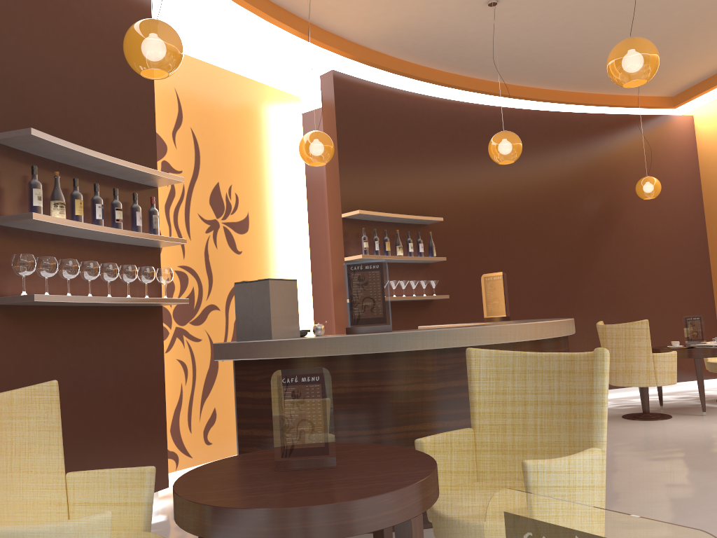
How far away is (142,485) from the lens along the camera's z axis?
7.46ft

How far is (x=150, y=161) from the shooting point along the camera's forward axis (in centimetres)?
450

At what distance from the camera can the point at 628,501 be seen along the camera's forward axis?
3693mm

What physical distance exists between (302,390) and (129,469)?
29.7 inches

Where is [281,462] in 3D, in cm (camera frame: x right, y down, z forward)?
(-26, 66, 211)

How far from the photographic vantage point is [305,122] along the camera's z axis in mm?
7680

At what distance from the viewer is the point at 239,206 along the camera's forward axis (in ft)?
20.4

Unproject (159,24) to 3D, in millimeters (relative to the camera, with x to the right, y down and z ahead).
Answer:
(-995, -1223, 3112)

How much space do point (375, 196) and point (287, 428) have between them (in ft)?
15.7

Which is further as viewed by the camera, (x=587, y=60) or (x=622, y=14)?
(x=587, y=60)

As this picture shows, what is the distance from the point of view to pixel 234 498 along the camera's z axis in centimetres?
179

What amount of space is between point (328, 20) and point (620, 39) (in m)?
3.19

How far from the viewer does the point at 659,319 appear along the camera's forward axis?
8376mm

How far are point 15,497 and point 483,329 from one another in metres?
2.25

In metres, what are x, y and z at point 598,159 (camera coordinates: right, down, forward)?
(3.24, -1.48, 8.38)

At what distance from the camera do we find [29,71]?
358 centimetres

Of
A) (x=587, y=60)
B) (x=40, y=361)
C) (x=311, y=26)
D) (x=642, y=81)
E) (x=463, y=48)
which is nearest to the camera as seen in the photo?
(x=40, y=361)

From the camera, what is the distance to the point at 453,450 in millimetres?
2605

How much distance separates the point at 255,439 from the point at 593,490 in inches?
73.9

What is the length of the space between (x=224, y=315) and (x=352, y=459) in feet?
12.9

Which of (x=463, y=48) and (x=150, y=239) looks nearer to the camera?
(x=150, y=239)

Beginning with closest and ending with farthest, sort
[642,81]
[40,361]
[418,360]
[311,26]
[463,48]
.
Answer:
[418,360]
[40,361]
[642,81]
[311,26]
[463,48]
